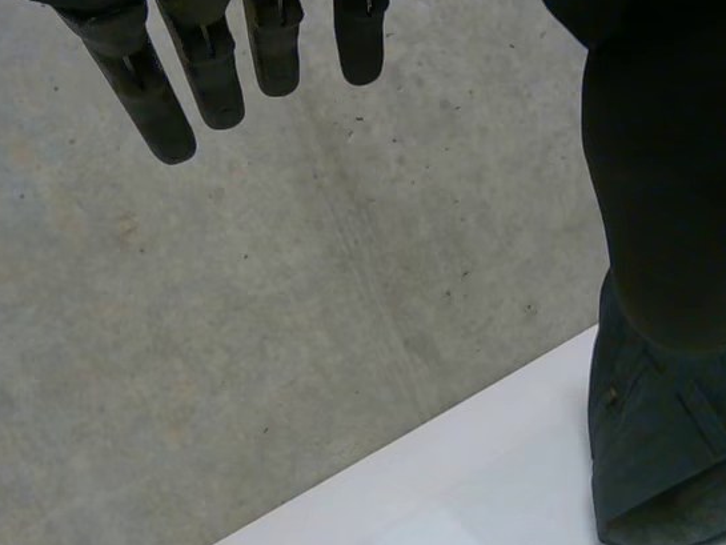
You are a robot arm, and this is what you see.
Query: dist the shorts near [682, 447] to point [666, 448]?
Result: Close to 11 millimetres.
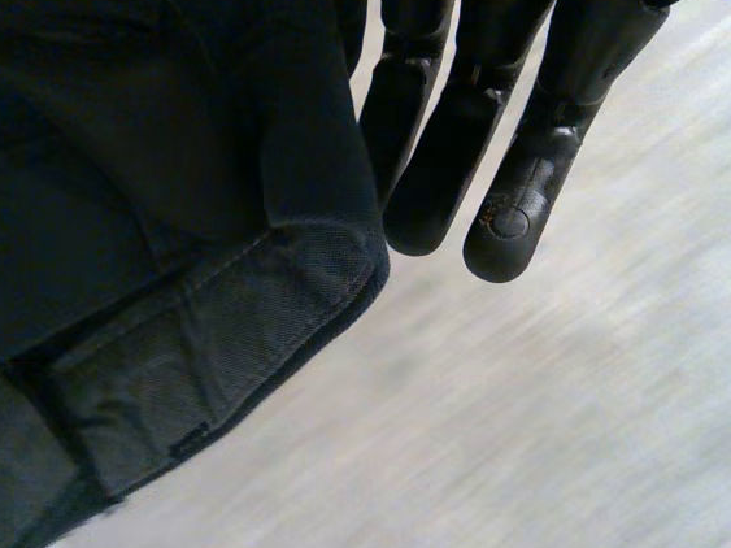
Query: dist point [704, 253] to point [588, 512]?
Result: Close to 295 millimetres.
